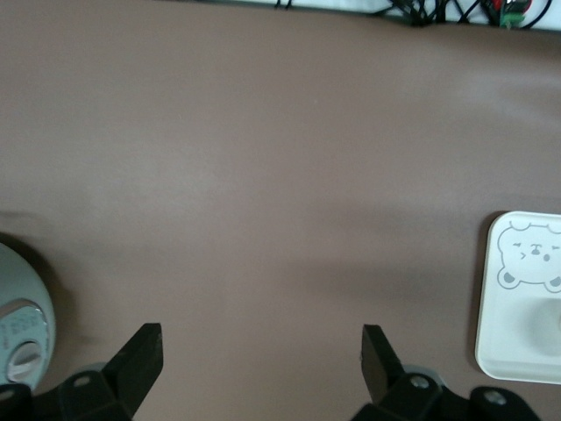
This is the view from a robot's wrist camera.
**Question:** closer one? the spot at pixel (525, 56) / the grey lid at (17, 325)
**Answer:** the grey lid at (17, 325)

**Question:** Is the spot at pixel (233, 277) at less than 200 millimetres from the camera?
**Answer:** no

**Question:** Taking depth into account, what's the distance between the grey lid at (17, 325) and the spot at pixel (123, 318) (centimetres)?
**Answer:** 11.6 centimetres

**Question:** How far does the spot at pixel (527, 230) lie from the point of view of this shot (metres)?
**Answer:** 0.444 metres

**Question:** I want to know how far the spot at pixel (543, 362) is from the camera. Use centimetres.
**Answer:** 45.0 centimetres

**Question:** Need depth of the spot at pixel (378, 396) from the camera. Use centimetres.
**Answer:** 12.3 centimetres

